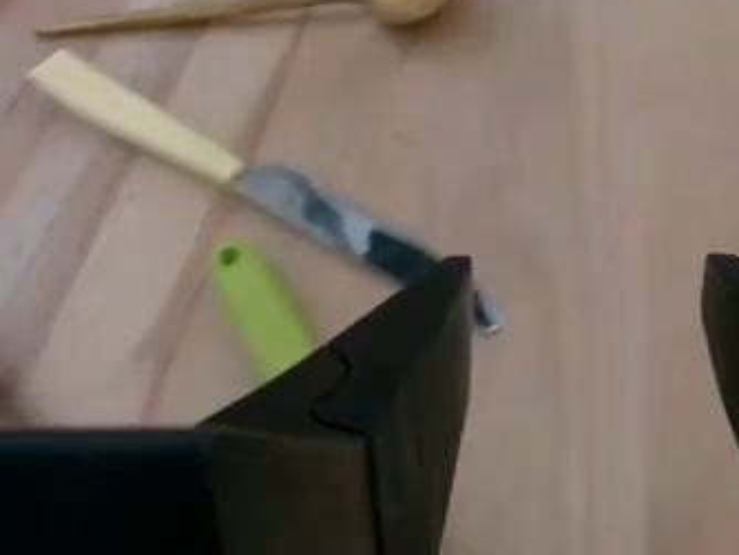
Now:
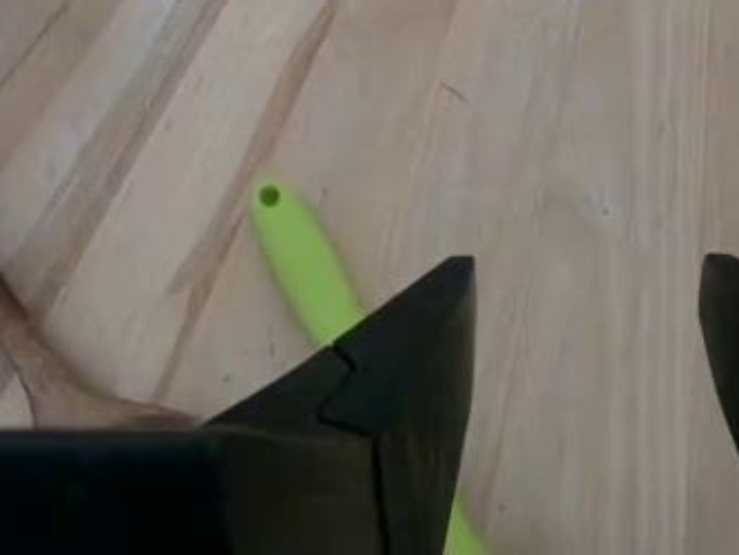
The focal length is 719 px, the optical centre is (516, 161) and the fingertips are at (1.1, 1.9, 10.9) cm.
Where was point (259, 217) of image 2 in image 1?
[220, 279]
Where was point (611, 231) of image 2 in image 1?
[562, 260]
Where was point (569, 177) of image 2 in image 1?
[521, 211]
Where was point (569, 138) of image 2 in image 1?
[519, 173]
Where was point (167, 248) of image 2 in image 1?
[131, 317]
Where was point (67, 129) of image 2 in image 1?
[32, 208]
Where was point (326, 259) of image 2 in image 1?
[285, 312]
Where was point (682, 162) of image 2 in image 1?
[628, 187]
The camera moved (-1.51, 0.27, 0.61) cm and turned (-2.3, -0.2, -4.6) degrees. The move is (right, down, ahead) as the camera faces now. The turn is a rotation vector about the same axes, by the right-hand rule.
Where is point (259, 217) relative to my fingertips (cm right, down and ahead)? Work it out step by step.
In image 1: (220, 279)
Lens distortion: small
Without the rotation = (220, 279) rotated by (2.3, 0.2, 4.6) degrees = (217, 226)
Shift in x = 217 - 259 = -42 px
Pixels from centre = 217 - 516 = -299 px
Depth = (focal length * move right - pixels from centre * move ahead) / shift = (719 * (-1.51) - (-299) * 0.61) / (-42) = (-1085.69 - (-182.39)) / (-42) = -903.3 / (-42) = 21.5 cm
Right of the camera = (x - centre x) * depth / focal length = (259 - 516) * 21.5 / 719 = -7.7 cm
Down from the camera = (y - centre y) * depth / focal length = (217 - 161) * 21.5 / 719 = 1.7 cm
From the fingertips = (right, down, depth) - fingertips = (-7.7, 1.7, 21.5) - (1.1, 1.9, 10.9) = (-8.8, -0.2, 10.6) cm
If I closed now, would that point be between the fingertips? no
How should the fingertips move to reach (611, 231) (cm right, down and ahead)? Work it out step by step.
In image 1: (562, 260)
Lens distortion: small
Without the rotation = (562, 260) rotated by (2.3, 0.2, 4.6) degrees = (557, 234)
Shift in x = 557 - 611 = -54 px
Pixels from centre = 557 - 516 = 41 px
Depth = (focal length * move right - pixels from centre * move ahead) / shift = (719 * (-1.51) - 41 * 0.61) / (-54) = (-1085.69 - 25.01) / (-54) = -1110.7 / (-54) = 20.6 cm
Right of the camera = (x - centre x) * depth / focal length = (611 - 516) * 20.6 / 719 = 2.7 cm
Down from the camera = (y - centre y) * depth / focal length = (231 - 161) * 20.6 / 719 = 2.0 cm
From the fingertips = (right, down, depth) - fingertips = (2.7, 2.0, 20.6) - (1.1, 1.9, 10.9) = (1.6, 0.1, 9.7) cm
If I closed now, would that point be between the fingertips? no
